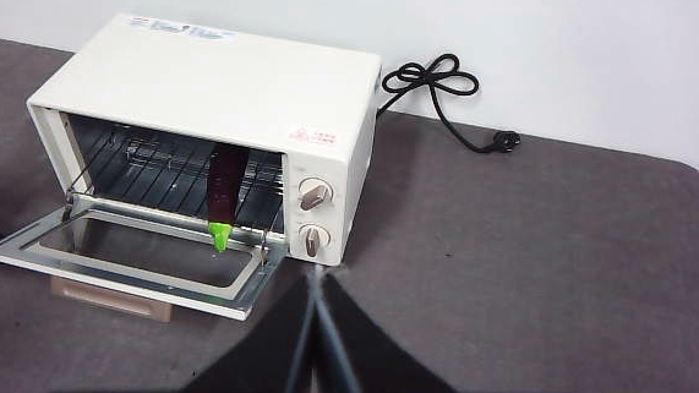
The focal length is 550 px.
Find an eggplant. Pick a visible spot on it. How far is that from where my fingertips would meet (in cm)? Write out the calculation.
Where the fingertips would meet: at (321, 312), depth ~ 12.3 cm
Eggplant: at (229, 158), depth ~ 66.7 cm
Ahead = object depth - fingertip depth = 66.7 - 12.3 = 54.4 cm
Right of the fingertips ~ -10.7 cm
Down from the fingertips ~ -5.6 cm
Distance = sqrt(ahead**2 + right**2 + down**2) = sqrt(54.4**2 + (-10.7)**2 + (-5.6)**2) = 55.7 cm
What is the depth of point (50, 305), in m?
0.648
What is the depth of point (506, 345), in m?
0.641
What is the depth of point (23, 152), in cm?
83.3
